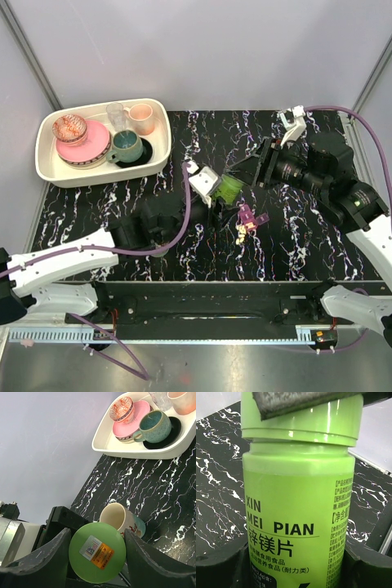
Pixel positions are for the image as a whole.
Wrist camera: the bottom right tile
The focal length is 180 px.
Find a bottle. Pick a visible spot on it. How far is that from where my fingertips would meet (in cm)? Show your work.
Where the fingertips would meet: pixel (296, 526), depth ≈ 14.9 cm
Bottle: pixel (298, 510), depth ≈ 6.6 cm
Ahead = object depth - fingertip depth = 6.6 - 14.9 = -8.3 cm
Right of the fingertips ≈ 0.2 cm
Down from the fingertips ≈ -1.7 cm
Straight-line distance = sqrt(ahead^2 + right^2 + down^2) = sqrt((-8.3)^2 + 0.2^2 + (-1.7)^2) = 8.5 cm
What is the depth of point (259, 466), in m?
0.07
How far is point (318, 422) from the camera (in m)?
0.06
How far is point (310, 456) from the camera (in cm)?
6.2
